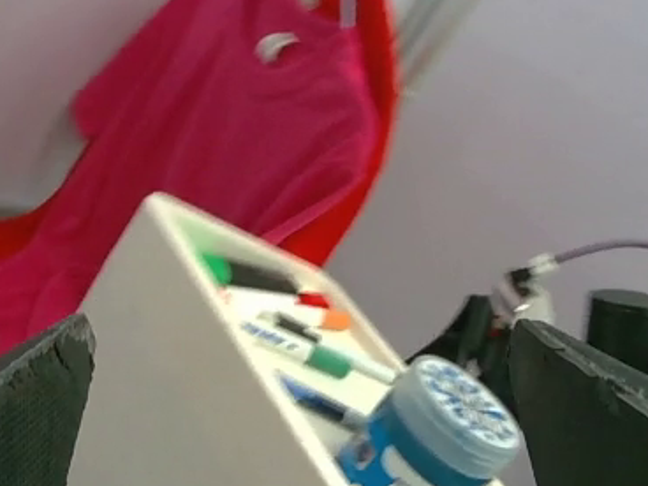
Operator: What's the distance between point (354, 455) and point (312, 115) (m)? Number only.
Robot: 0.304
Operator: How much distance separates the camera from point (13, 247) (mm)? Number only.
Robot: 758
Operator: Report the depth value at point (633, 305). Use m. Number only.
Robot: 0.484
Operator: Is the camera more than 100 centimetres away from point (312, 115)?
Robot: No.
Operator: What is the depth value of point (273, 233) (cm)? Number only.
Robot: 50.5
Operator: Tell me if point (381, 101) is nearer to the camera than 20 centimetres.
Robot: No.
